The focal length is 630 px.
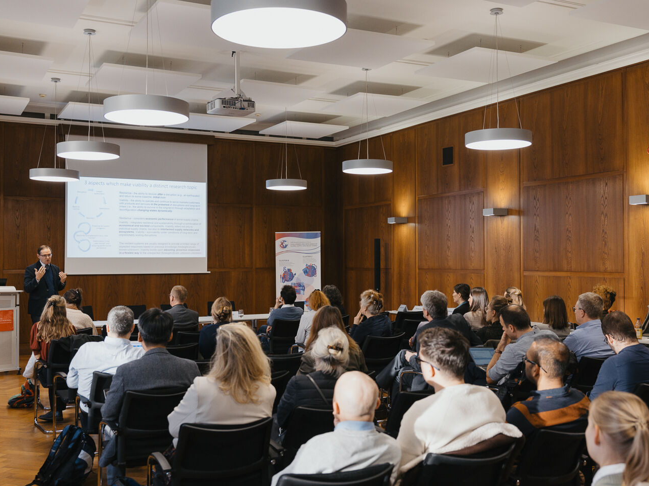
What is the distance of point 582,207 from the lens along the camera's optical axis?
8.34 m

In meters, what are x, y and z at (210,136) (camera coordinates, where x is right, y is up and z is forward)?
(-2.24, 2.10, 12.35)

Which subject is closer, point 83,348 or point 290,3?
point 290,3

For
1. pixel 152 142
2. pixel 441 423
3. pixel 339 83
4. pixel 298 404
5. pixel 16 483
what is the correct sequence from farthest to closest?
pixel 152 142 → pixel 339 83 → pixel 16 483 → pixel 298 404 → pixel 441 423

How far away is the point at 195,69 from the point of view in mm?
9015

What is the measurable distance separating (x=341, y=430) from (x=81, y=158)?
7177 millimetres

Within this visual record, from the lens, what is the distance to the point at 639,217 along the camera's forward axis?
7.59 m

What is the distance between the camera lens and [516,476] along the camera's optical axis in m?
2.93

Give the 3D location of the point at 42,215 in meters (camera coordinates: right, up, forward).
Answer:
(-4.96, 0.48, 11.04)

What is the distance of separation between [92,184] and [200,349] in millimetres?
6390

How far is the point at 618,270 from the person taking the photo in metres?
7.83

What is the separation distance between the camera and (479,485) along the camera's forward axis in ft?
8.32

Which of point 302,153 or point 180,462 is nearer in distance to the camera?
point 180,462

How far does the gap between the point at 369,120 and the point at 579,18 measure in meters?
5.42

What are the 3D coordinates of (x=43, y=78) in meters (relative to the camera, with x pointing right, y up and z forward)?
(-3.99, 2.34, 8.91)

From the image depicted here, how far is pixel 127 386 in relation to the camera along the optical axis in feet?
11.5

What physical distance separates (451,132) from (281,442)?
26.1ft

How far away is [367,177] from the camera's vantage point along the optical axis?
12754mm

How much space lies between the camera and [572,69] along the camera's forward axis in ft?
27.6

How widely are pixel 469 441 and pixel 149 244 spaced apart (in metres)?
10.1

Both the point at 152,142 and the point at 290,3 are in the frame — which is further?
the point at 152,142

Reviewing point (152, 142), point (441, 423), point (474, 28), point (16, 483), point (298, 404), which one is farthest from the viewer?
point (152, 142)

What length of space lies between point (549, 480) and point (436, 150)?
840 cm
